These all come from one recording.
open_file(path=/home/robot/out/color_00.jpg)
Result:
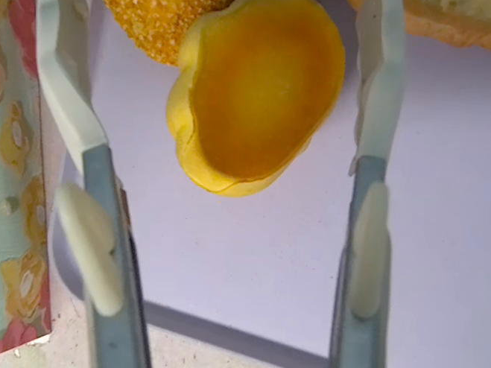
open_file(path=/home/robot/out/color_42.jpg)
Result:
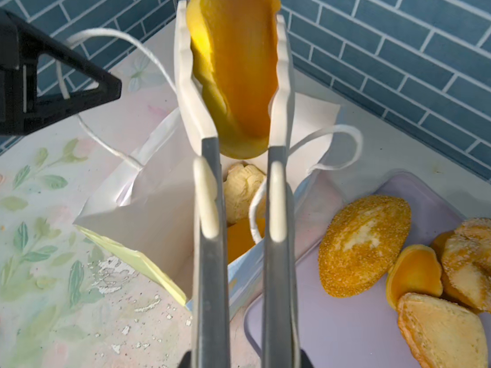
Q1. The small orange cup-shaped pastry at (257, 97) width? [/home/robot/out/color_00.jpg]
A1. approximately 8.9 cm

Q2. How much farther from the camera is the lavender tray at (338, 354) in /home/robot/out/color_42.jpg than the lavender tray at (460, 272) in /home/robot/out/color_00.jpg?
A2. 18.1 cm

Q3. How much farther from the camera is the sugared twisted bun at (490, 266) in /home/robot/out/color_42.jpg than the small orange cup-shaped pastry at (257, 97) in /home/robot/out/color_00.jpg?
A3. 19.3 cm

